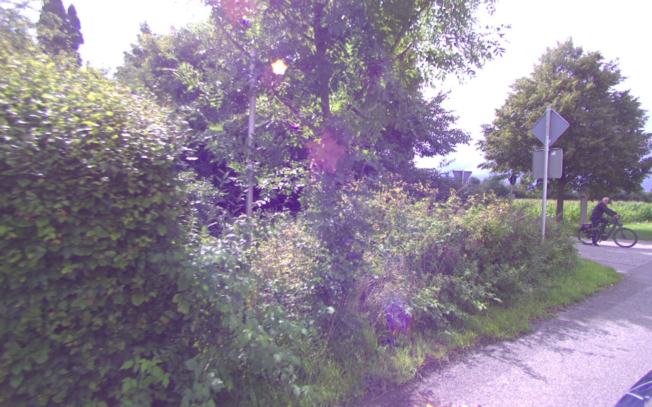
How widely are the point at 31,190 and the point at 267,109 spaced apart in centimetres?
283

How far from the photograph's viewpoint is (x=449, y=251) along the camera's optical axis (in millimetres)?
5362

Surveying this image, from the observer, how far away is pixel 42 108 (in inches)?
96.2

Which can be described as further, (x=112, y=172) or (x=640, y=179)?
(x=640, y=179)

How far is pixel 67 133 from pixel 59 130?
0.10 meters

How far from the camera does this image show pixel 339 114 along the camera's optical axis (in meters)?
3.29

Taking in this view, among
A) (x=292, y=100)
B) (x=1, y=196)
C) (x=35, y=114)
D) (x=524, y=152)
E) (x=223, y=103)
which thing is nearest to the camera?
(x=1, y=196)

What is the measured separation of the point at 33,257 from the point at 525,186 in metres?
25.5

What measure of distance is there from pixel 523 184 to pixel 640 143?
658 cm

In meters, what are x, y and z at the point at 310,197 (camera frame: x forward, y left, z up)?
(3.43, 0.14, 0.05)

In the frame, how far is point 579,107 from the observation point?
1938 centimetres

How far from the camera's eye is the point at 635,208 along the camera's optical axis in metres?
34.9

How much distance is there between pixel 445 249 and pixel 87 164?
14.5ft

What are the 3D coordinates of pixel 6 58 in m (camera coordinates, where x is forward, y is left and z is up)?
(2.49, 2.05, 0.90)

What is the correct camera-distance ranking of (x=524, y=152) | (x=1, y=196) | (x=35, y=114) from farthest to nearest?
(x=524, y=152), (x=35, y=114), (x=1, y=196)

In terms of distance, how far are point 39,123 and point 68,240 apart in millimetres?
703

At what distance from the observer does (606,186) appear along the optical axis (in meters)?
22.1

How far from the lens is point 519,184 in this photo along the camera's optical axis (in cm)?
2418

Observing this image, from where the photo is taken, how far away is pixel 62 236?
7.27 feet

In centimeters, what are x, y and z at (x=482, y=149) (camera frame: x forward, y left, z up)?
(2416, -988, 329)

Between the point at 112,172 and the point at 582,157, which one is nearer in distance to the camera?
the point at 112,172

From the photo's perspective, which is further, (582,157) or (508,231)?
(582,157)

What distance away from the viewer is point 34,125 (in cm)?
228
